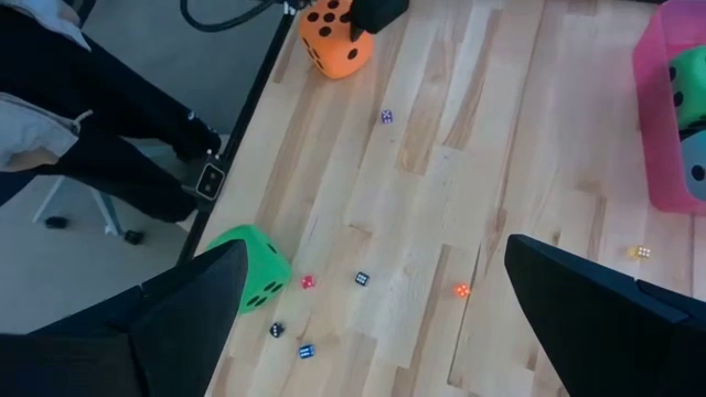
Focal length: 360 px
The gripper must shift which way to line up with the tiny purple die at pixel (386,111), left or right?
right
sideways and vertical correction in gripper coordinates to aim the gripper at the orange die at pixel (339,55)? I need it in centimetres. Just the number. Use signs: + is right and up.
-2.7, 6.3
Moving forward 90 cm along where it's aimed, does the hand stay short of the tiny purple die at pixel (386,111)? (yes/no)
no
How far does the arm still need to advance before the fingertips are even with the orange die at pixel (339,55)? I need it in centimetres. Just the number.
42.4
